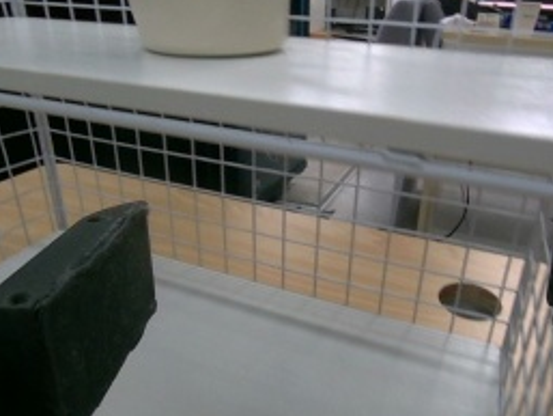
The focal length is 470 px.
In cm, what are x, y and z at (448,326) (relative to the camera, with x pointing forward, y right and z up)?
(32.9, 12.4, -8.5)

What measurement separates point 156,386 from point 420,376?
0.156m

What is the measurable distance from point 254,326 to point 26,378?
0.860 ft

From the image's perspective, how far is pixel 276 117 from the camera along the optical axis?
0.134 metres

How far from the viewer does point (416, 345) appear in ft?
0.985

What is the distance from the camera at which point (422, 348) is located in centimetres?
29.9

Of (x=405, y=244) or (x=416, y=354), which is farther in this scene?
(x=405, y=244)

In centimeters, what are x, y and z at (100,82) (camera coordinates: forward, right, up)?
(15.8, -5.8, 4.1)

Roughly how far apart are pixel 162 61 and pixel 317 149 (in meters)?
0.090

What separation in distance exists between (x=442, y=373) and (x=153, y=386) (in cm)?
17.1

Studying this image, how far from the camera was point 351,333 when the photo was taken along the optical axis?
1.024 ft

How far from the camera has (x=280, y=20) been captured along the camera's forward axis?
20.7 cm

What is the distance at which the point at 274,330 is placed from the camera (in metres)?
0.318

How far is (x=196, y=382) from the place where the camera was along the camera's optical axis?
0.280 m

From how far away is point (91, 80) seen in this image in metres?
0.159

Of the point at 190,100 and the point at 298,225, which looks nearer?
the point at 190,100

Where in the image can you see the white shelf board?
(394, 87)

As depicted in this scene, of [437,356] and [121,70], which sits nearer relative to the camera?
[121,70]
